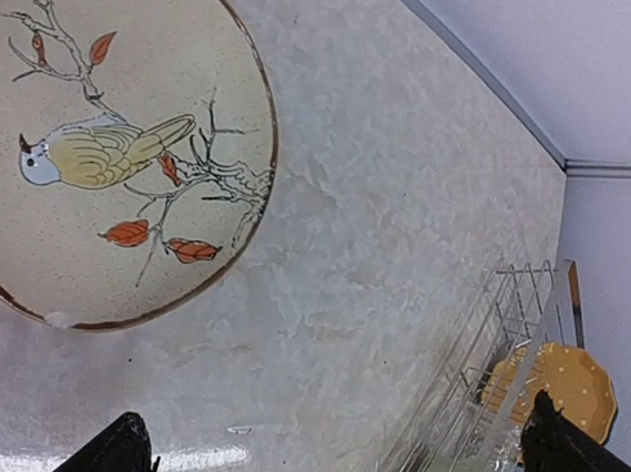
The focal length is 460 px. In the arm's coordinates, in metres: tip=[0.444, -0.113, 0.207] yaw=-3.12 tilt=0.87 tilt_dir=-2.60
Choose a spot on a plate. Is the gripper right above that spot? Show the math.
Plate: at (102, 143)
Spot straight below the gripper: (104, 303)
Error right in the picture ≈ 0.008 m
Error up in the picture ≈ 0.082 m
Picture right, in the arm's axes = (cos(yaw), sin(yaw)) = (cos(-3.12), sin(-3.12)) = (-1.000, -0.022)
Picture up, in the arm's axes = (-sin(yaw), cos(yaw)) = (0.022, -1.000)
Move = error right × picture right + error up × picture up = 0.008 × (-1.000, -0.022) + 0.082 × (0.022, -1.000) = (-0.006, -0.082) m
New position = tip + move = (0.444, -0.113) + (-0.006, -0.082) = (0.438, -0.195) m
Distance to move = √((-0.006)² + (-0.082)²) = 0.082 m
Lined up (within 0.02 m)? 0.082 ≥ 0.02, so no
